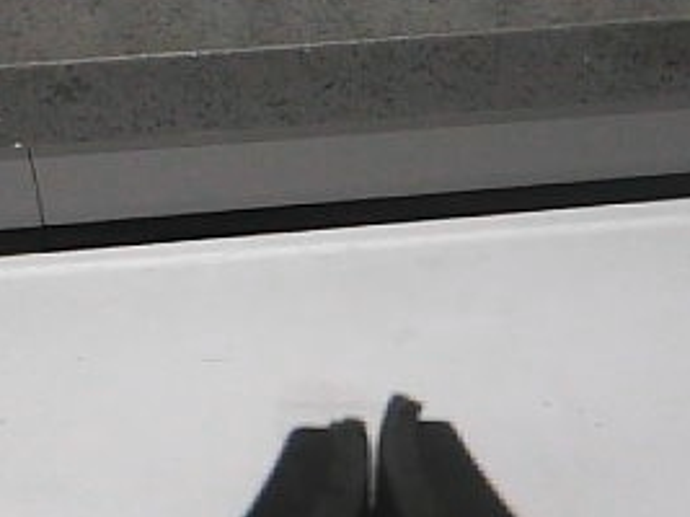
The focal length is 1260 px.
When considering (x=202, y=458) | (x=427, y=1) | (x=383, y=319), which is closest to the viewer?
(x=202, y=458)

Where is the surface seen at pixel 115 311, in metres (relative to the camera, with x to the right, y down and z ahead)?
(-0.099, 0.023, 0.547)

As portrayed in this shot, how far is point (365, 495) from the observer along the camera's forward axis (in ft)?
0.366

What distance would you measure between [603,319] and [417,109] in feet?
0.403

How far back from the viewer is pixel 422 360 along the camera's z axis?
0.509 metres

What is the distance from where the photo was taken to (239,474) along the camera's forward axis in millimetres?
462

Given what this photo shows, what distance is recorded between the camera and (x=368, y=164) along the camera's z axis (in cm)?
58.0

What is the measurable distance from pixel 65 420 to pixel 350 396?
0.358 ft

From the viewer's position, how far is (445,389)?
1.624 feet

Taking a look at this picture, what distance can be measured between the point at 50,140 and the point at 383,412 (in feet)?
0.636

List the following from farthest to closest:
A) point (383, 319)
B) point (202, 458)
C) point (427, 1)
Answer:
point (427, 1)
point (383, 319)
point (202, 458)

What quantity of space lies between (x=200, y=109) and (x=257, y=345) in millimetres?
107

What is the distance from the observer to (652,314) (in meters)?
0.527

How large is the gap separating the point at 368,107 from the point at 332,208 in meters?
0.059

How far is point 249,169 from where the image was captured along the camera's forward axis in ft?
1.888

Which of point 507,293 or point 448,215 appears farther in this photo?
point 448,215

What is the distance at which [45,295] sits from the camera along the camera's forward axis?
0.560 m

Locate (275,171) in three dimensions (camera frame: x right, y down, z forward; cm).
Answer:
(-3.2, -4.0, 57.8)

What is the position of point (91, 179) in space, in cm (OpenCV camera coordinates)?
(-11.4, -3.6, 57.1)

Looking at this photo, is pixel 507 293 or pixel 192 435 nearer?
pixel 192 435

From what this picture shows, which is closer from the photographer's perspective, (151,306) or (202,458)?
(202,458)

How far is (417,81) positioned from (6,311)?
20.3 cm

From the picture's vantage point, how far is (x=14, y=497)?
18.02 inches
